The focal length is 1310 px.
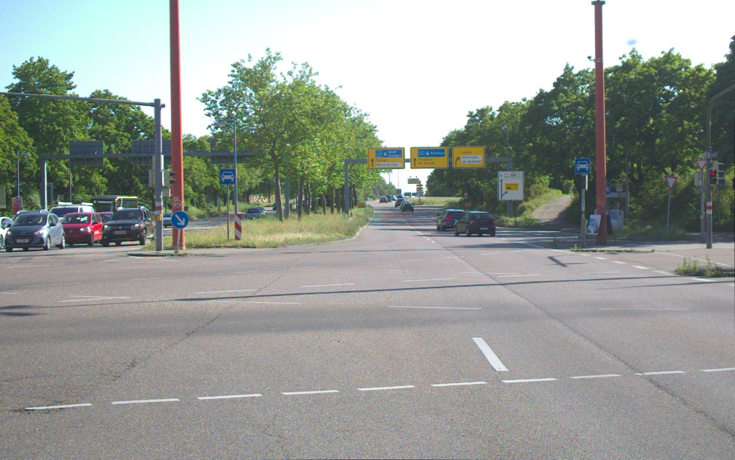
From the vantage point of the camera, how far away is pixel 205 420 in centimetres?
972

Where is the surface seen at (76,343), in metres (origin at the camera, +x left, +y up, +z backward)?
(3.30, -1.34, -14.99)

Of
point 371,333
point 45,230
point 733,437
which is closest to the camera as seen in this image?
point 733,437

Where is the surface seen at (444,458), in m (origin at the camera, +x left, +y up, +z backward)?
(-0.50, -1.46, -8.26)

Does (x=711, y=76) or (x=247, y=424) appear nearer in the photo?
(x=247, y=424)

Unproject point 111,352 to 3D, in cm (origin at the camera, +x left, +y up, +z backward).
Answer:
(270, -134, -1396)

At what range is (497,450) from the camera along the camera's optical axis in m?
8.54

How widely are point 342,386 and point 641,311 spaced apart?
9115 mm

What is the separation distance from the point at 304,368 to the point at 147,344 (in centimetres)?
285

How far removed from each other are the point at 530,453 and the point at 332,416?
2.02m

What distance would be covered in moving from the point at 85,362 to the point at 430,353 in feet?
11.9

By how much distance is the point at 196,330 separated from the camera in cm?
1650

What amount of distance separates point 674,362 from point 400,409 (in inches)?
172

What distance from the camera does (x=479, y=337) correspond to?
15.9 m

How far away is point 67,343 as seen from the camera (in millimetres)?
14940

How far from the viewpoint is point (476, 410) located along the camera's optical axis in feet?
33.8

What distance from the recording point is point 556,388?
1145 cm

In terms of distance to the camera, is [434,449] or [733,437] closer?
[434,449]

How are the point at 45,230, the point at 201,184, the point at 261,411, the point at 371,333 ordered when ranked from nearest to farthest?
the point at 261,411
the point at 371,333
the point at 201,184
the point at 45,230

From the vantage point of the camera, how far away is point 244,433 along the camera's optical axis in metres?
9.16

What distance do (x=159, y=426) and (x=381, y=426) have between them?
1613mm

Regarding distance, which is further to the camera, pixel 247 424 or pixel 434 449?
pixel 247 424

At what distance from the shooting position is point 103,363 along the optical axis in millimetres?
13076
